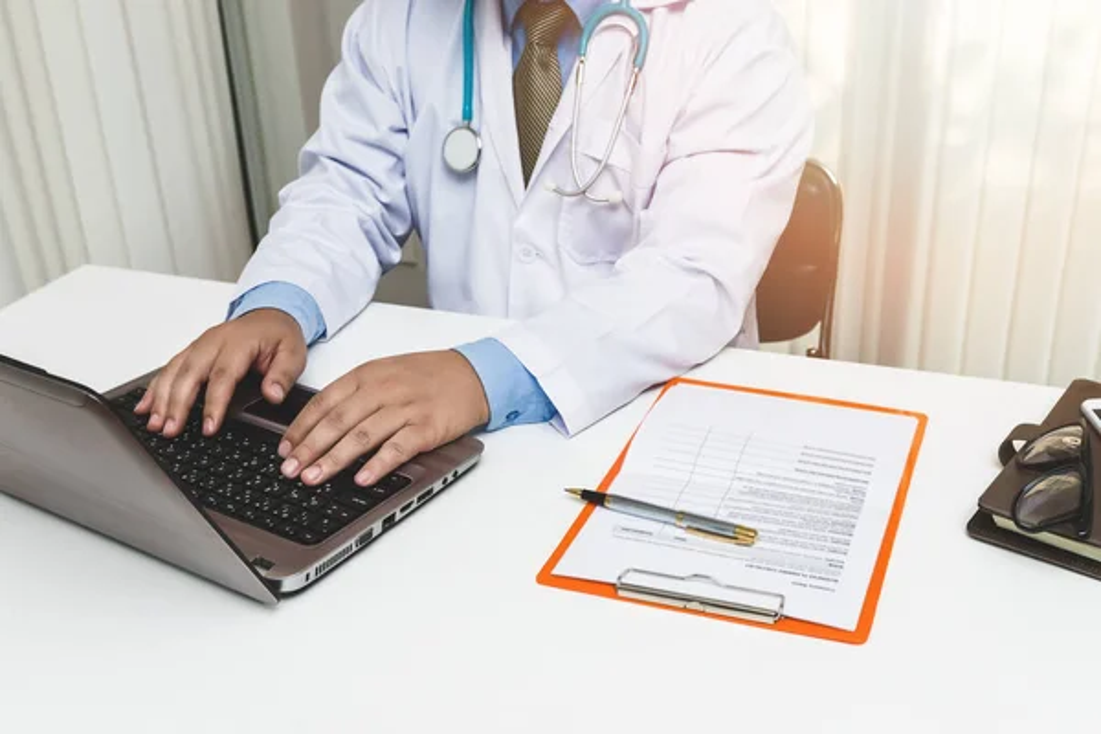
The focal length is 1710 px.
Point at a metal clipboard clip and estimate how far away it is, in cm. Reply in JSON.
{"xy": [701, 595], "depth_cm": 119.6}
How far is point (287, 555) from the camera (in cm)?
123.3
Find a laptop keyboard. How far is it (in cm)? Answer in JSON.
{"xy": [257, 478], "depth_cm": 132.8}
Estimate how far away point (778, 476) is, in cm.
134.0
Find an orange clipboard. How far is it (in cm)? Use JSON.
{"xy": [786, 621], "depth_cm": 118.0}
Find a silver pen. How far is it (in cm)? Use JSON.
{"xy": [672, 516], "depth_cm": 128.5}
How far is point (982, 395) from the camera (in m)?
1.46
